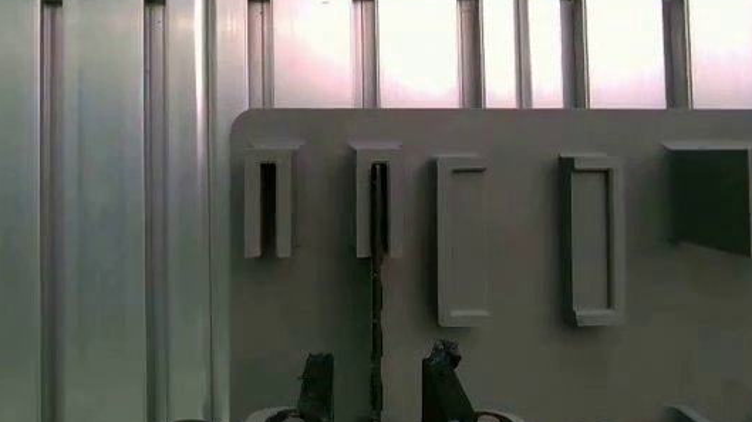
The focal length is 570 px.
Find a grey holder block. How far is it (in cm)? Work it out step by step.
Position in the image: (592, 178)
Opposite edges: (591, 154), (594, 325)
Apparent size = √((594 − 591)² + (325 − 154)²) = 171 px
Real size ≈ 5.9 cm
Depth = focal length × real size ÷ apparent size = 570 × 5.9 ÷ 171 = 19.7 cm
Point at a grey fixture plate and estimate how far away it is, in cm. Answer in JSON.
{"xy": [695, 336], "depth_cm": 20.4}
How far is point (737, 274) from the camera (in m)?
0.20
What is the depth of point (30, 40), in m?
0.21
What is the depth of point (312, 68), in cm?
21.0
